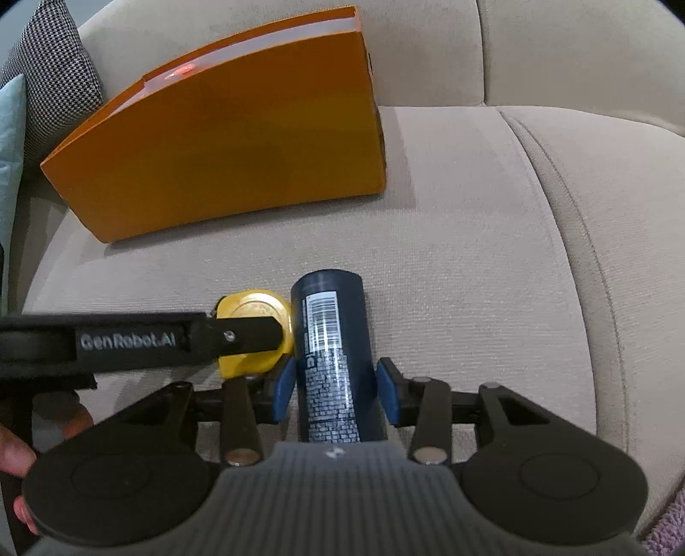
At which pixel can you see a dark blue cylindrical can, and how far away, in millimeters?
[336, 363], 129 millimeters

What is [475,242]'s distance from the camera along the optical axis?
0.19 metres

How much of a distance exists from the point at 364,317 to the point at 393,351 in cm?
3.2

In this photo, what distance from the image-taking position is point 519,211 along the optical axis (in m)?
0.20

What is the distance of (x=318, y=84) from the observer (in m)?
0.15

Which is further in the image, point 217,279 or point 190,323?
point 217,279

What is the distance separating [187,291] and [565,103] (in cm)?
47.6

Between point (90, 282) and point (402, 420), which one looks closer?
point (402, 420)

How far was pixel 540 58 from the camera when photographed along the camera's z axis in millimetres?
257

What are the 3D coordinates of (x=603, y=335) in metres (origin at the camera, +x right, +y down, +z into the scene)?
(0.166, 0.026, 0.151)

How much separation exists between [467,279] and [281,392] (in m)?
0.13

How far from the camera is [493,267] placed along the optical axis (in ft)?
0.59

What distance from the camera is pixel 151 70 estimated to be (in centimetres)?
29.2

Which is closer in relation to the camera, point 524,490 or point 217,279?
point 524,490

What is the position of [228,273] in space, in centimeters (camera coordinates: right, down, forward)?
(-7.2, -1.3, 21.2)

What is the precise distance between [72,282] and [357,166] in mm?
299

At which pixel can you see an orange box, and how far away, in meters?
(230,144), 0.182 meters

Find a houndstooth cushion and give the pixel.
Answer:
[56, 69]

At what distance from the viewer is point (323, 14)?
252 millimetres

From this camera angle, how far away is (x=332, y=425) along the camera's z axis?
0.385 feet
